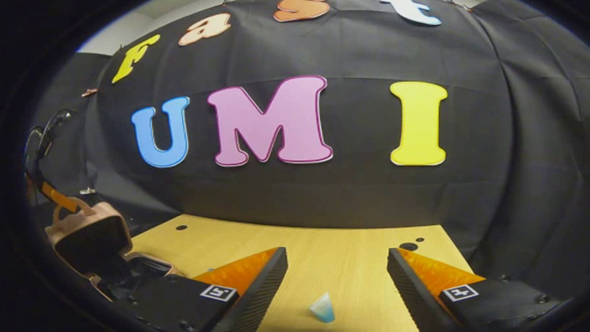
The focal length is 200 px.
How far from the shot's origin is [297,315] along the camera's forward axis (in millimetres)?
282

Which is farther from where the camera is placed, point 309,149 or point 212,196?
point 212,196

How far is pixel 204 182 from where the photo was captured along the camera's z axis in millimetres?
698

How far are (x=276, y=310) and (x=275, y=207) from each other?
396 millimetres

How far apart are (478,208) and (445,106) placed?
441 millimetres

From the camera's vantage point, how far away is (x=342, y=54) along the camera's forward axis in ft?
1.471

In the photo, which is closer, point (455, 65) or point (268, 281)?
point (268, 281)

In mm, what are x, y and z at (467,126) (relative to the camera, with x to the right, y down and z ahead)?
(495, -154, 405)

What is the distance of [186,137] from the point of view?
25.48 inches

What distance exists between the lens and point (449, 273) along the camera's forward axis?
70mm

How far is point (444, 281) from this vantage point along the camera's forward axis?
0.064m

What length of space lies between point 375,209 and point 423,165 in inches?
8.55

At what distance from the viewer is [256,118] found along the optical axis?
22.15 inches

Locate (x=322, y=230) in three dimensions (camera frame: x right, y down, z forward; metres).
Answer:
(0.089, 0.252, 0.651)

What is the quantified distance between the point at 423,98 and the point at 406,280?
53.3cm

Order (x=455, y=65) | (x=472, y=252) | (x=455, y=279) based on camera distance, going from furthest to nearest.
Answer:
1. (x=472, y=252)
2. (x=455, y=65)
3. (x=455, y=279)

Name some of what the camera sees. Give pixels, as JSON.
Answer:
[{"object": "tube", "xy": [323, 308]}, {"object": "raised lid", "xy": [90, 237]}]

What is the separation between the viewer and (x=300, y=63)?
1.587 ft
